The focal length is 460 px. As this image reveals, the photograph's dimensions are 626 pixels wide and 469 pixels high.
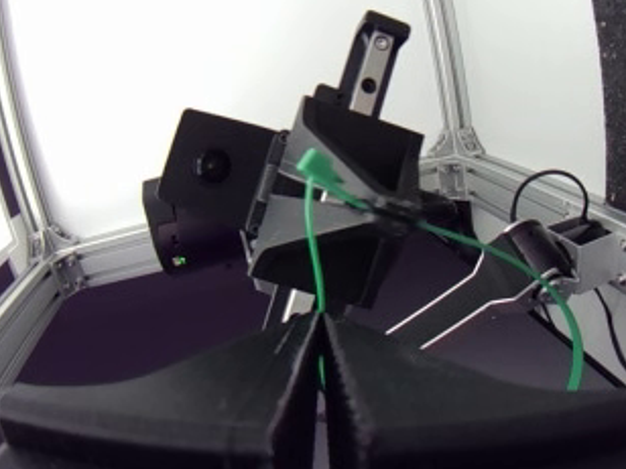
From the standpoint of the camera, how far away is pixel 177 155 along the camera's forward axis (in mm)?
195

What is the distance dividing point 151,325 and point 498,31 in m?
2.520

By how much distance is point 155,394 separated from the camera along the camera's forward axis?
0.051m

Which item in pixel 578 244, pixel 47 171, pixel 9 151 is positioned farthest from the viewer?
pixel 47 171

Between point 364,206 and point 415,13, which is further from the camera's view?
point 415,13

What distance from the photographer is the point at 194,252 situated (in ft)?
0.837

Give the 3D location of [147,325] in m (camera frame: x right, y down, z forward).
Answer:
(-0.993, 0.560, 2.622)

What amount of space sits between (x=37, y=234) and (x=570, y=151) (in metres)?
0.817

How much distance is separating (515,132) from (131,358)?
7.478 feet

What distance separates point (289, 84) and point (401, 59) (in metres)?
0.196

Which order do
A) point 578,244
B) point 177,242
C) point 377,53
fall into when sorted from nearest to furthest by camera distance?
point 377,53 → point 177,242 → point 578,244

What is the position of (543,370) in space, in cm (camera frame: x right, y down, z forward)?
(89.0, 54.7, 159.1)

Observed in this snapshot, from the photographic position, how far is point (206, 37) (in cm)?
68.0

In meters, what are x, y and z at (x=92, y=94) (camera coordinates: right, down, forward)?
(-0.367, -0.226, 0.678)

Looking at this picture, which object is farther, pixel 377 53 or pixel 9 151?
pixel 9 151

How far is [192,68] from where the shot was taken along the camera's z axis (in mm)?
693

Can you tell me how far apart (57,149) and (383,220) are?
0.762 m

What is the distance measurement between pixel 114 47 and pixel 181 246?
56.7 centimetres

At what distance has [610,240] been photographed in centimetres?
40.6

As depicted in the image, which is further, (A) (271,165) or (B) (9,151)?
(B) (9,151)

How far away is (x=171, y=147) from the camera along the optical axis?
0.195 metres

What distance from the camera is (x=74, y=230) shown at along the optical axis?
749 mm

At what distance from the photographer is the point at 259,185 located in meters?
0.197
